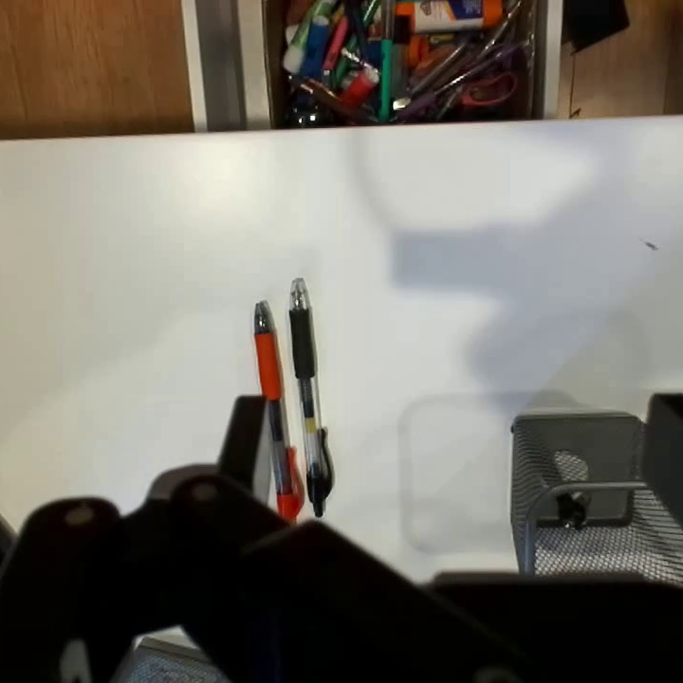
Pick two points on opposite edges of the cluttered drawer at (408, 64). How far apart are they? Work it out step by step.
Actual size ≈ 29.3 cm
Opposite edges: (240, 64), (559, 64)
Apparent size = 559 − 240 = 319 px
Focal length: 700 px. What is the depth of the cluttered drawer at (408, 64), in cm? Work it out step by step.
Distance from the camera = focal length × actual size / apparent size = 700 × 29.3 / 319 = 64.3 cm
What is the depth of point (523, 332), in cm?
38.9
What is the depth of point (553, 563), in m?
0.405
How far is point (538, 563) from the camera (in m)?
0.406
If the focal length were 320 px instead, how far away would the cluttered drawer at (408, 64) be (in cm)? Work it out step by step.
Distance from the camera = focal length × actual size / apparent size = 320 × 29.3 / 319 = 29.4 cm
